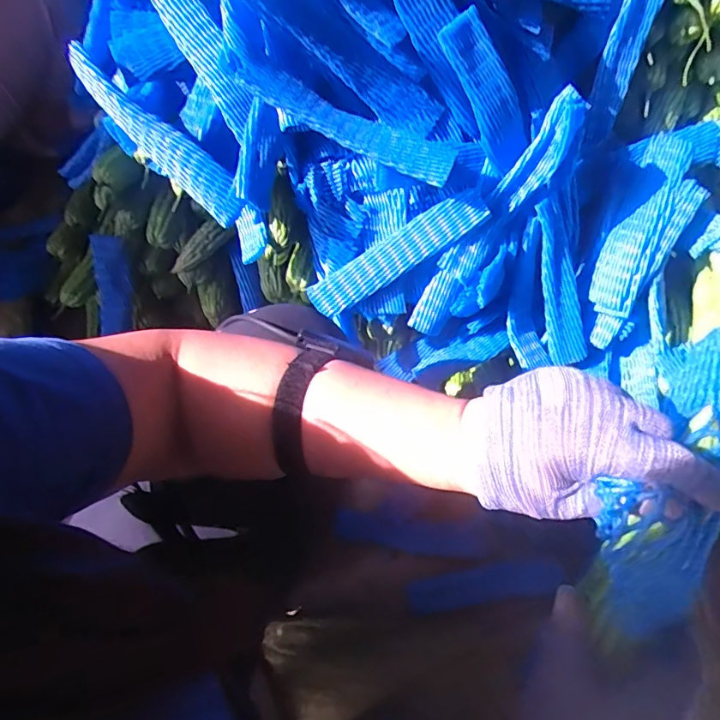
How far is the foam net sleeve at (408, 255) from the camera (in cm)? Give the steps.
Edge pixels: (316, 308), (482, 199)
True size ≈ 25.1 cm
Apparent size = √((482 - 316)² + (308 - 199)²) = 199 px
Focal length ≈ 490 px
Distance from the camera = focal length × true size / apparent size = 490 × 25.1 / 199 = 61.8 cm
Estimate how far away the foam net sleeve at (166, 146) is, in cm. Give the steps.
Edge pixels: (70, 63), (241, 211)
True size ≈ 25.7 cm
Apparent size = √((241 - 70)² + (211 - 63)²) = 226 px
Distance from the camera = focal length × true size / apparent size = 490 × 25.7 / 226 = 55.7 cm
